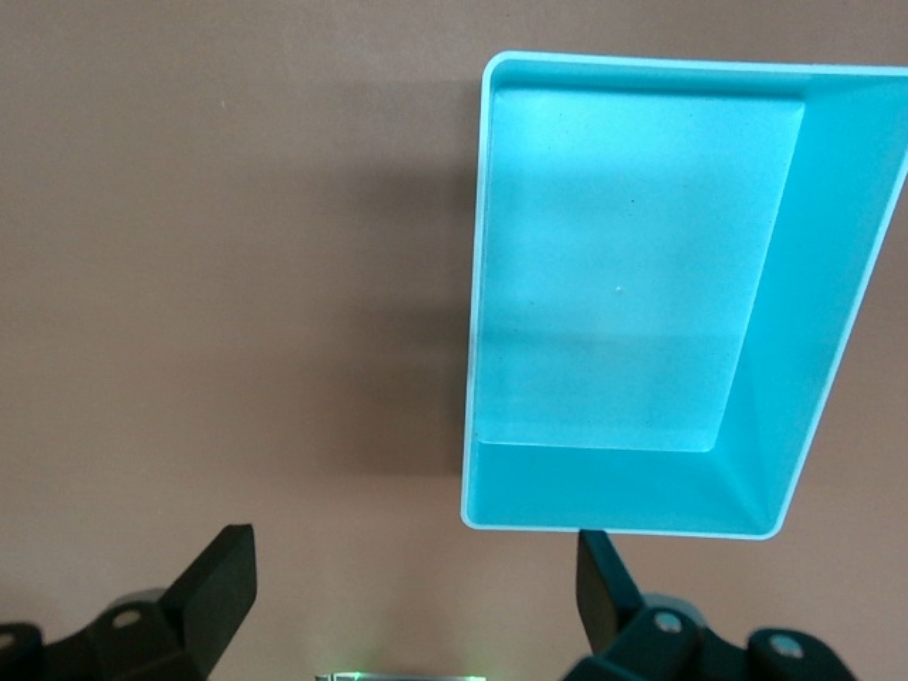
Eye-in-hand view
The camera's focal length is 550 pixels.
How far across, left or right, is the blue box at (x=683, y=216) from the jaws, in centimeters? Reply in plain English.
18.4 cm to the right to line up with the blue box at (x=683, y=216).

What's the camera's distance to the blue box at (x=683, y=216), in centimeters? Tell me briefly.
Around 41.5 cm.

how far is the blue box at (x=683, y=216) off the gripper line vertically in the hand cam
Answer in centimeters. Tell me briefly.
Estimate: 12.6 cm up.

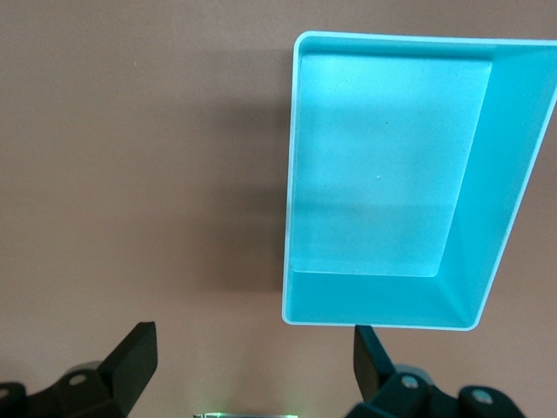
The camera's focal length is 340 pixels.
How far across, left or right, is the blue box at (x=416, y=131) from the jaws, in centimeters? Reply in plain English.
18.1 cm to the right to line up with the blue box at (x=416, y=131).

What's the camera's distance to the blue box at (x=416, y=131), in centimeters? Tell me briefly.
Around 41.4 cm.

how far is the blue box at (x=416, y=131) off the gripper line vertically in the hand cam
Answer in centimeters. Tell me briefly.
Estimate: 12.8 cm up.

